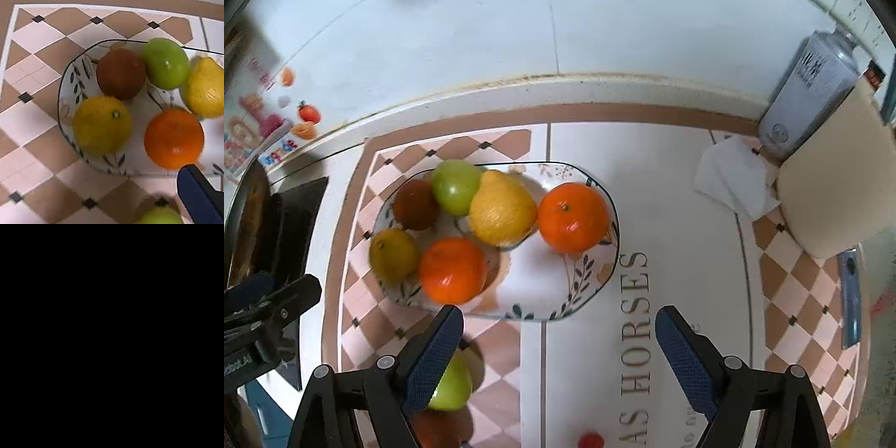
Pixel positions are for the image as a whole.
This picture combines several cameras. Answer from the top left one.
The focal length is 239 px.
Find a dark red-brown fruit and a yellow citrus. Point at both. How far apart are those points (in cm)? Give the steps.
Dark red-brown fruit: pixel (121, 73), depth ≈ 23.9 cm
Yellow citrus: pixel (101, 123), depth ≈ 21.6 cm
Gap in the image plane ≈ 5.3 cm
Depth gap = 23.9 - 21.6 = 2.3 cm
Distance = √(gap in the image plane² + depth gap²) = √(5.3² + 2.3²) = 5.8 cm
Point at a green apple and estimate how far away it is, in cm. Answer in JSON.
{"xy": [165, 63], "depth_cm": 24.4}
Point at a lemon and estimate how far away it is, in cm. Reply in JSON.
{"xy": [208, 86], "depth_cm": 22.9}
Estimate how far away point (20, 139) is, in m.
0.274
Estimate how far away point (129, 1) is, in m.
0.343
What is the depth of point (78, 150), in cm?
24.1
